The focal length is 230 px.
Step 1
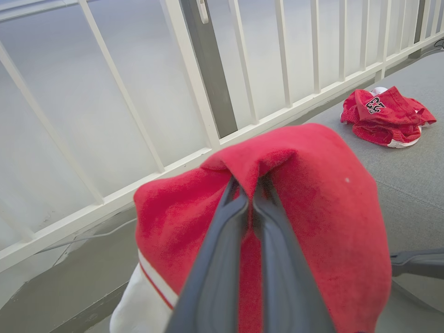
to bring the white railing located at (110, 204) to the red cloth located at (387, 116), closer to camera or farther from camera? closer
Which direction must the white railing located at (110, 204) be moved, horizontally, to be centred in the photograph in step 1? right
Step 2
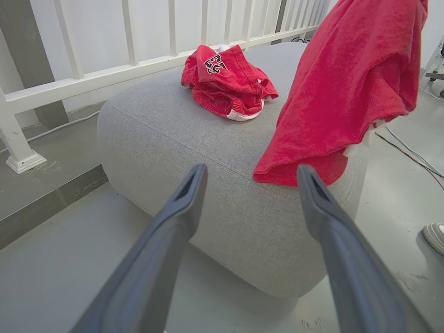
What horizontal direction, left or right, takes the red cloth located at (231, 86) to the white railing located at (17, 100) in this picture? left
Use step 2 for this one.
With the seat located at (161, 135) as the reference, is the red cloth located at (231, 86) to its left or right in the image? right
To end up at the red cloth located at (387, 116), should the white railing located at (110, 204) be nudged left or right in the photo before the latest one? right
